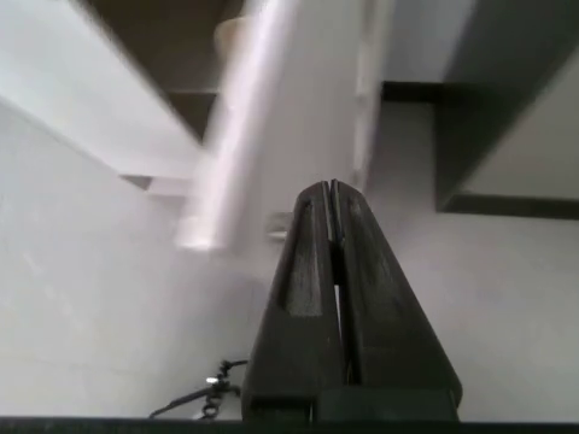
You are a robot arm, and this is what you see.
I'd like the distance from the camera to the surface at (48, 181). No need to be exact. approximately 114 cm
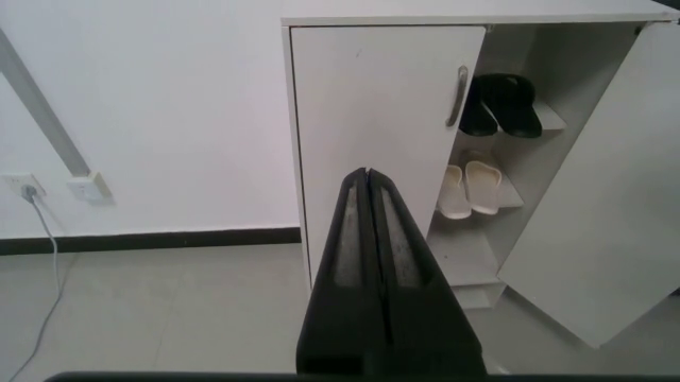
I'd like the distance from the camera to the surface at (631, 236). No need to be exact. approximately 67 cm
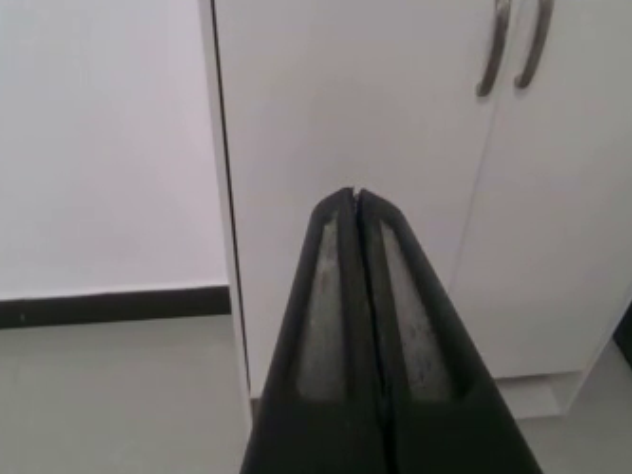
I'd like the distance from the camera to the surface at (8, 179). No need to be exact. approximately 100 cm
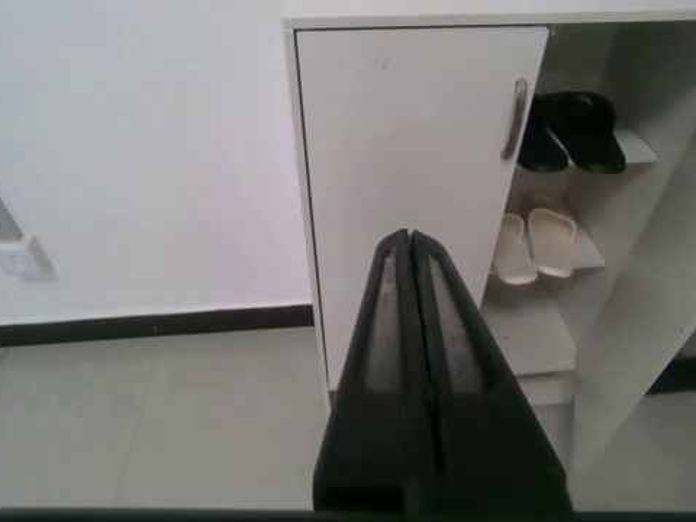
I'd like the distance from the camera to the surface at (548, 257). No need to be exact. approximately 88 cm
